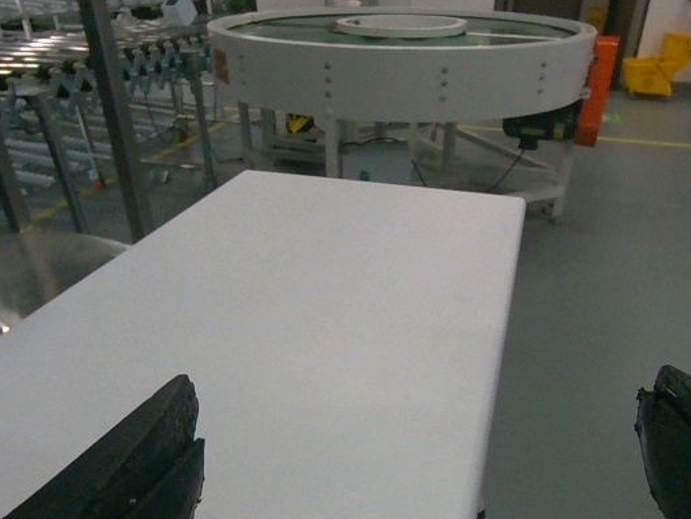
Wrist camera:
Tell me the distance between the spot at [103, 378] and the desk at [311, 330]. about 193 millimetres
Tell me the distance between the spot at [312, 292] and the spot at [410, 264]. about 128 millimetres
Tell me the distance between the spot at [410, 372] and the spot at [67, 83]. about 1784 millimetres
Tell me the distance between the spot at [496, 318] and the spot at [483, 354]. about 66 millimetres
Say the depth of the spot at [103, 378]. about 492 millimetres
